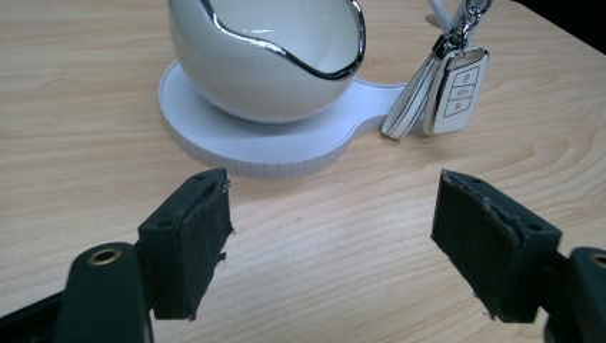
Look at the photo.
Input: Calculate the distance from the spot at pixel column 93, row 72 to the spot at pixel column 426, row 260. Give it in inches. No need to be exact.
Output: 12 in
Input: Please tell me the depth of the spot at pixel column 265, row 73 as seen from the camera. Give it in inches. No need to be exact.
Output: 7 in
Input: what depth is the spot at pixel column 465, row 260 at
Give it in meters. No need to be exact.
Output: 0.09 m
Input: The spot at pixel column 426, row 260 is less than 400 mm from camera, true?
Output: Yes
